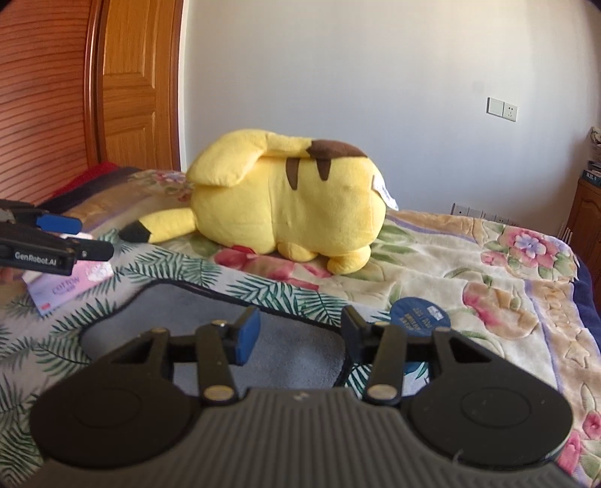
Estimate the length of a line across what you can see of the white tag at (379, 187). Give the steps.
Real size ~ 6.2 cm
Edge pixels: (373, 176), (391, 208)
Size in pixels = sqrt((391 - 373)**2 + (208 - 176)**2) = 37 px
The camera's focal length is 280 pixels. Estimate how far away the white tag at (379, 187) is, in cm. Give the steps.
Distance = focal length * real size / size in pixels = 280 * 6.2 / 37 = 46.9 cm
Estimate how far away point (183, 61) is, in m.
1.417
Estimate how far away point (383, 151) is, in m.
1.309
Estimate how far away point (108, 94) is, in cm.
102.2
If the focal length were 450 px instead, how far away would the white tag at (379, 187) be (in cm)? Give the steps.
Distance = focal length * real size / size in pixels = 450 * 6.2 / 37 = 75.4 cm
